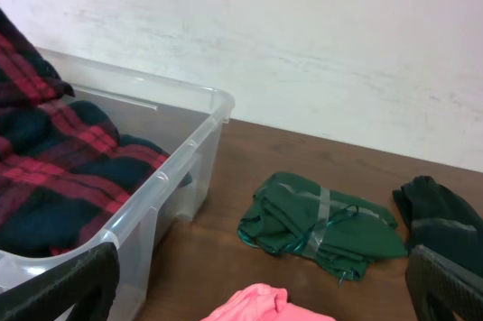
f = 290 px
Taking its longest dimension, the green garment located at (356, 224) measures about 166 mm.
